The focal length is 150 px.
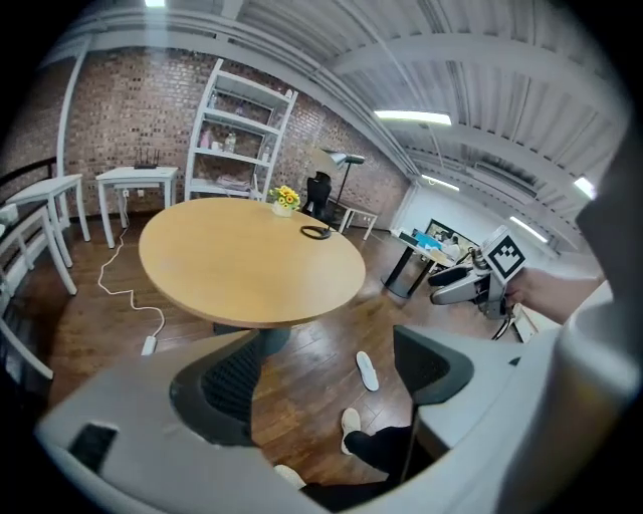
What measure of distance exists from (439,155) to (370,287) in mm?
3519

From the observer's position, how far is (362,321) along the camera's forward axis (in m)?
1.414

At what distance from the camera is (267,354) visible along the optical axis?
0.844 metres

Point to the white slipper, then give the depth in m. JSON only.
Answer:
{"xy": [369, 370], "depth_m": 0.952}

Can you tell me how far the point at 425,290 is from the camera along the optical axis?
103.42 inches

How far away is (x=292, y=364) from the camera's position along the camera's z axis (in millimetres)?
851

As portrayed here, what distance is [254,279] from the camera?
0.390 m

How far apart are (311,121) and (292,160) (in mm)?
779

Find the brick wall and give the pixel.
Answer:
[112,121]

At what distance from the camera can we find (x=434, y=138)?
6.780ft

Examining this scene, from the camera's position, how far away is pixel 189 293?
26.8 cm

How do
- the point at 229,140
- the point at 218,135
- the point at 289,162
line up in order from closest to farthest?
the point at 229,140
the point at 218,135
the point at 289,162

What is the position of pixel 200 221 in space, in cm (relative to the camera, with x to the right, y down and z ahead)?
(-52.1, -14.1, 53.3)

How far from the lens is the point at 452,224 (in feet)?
15.918

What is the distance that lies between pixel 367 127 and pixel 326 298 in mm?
3995

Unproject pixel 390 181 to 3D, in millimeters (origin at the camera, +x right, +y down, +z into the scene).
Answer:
(2246, -2461, 4555)

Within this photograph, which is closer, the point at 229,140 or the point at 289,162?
the point at 229,140

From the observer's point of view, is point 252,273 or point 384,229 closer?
point 252,273

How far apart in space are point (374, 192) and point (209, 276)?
15.989 feet
